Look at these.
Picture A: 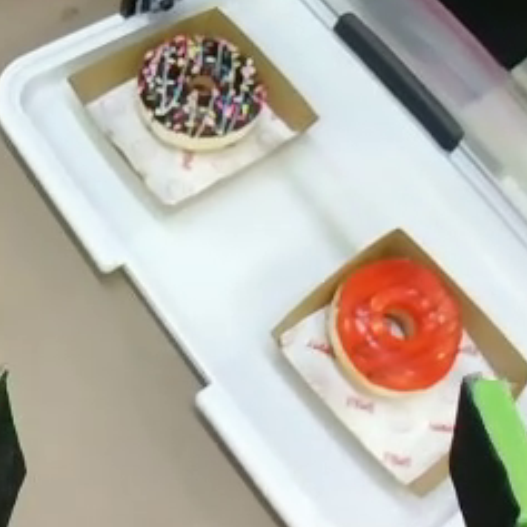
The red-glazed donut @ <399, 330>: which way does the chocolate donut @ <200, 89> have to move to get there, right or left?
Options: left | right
right
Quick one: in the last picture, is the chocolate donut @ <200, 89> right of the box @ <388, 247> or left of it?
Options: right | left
left
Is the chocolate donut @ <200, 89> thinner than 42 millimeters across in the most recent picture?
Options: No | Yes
No
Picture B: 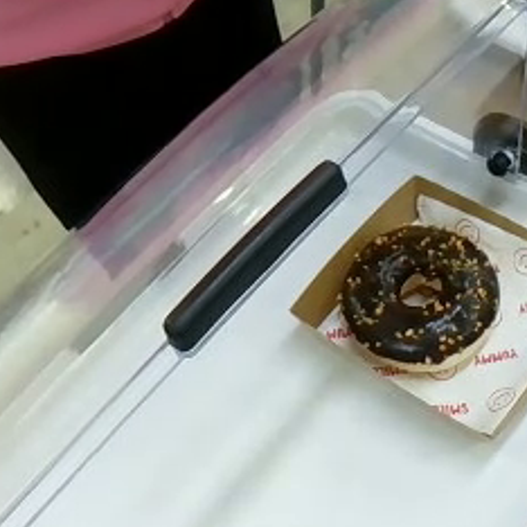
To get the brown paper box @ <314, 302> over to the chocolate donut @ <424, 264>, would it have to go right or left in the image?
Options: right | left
right
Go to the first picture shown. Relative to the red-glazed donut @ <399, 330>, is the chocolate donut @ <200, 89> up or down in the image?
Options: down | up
up
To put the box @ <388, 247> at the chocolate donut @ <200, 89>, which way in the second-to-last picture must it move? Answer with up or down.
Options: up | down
up
